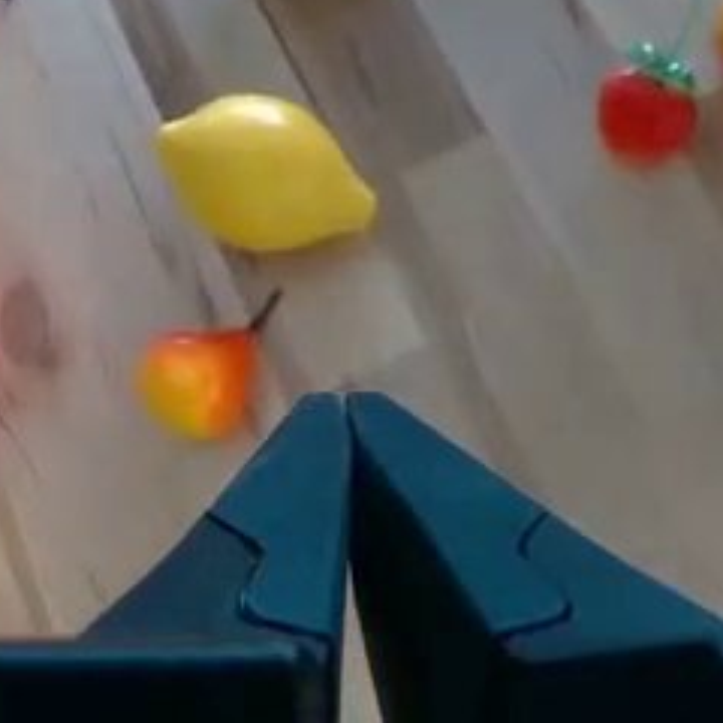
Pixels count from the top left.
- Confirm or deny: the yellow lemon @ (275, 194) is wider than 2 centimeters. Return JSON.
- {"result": true}
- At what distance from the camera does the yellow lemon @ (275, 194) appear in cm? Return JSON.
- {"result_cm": 26.4}
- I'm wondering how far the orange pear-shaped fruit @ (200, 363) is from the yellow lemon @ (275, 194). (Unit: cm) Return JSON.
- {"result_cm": 5.0}
